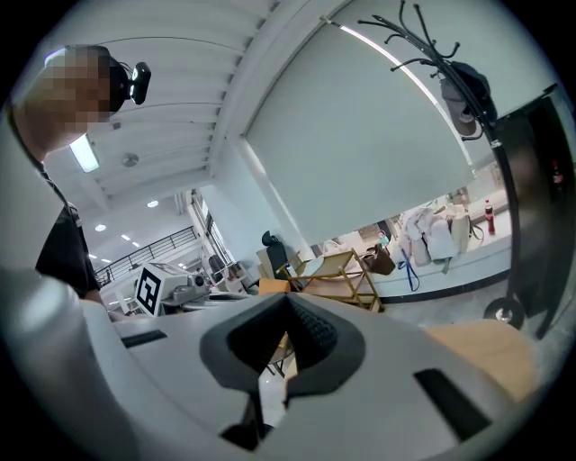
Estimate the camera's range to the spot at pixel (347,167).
104.8 centimeters
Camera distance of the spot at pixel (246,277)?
245.2 centimeters
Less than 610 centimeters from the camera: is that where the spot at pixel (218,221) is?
yes
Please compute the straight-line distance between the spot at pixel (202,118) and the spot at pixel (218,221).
230.0 centimeters
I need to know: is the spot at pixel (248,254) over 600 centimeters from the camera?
no
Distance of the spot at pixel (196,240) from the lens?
601.4 centimeters
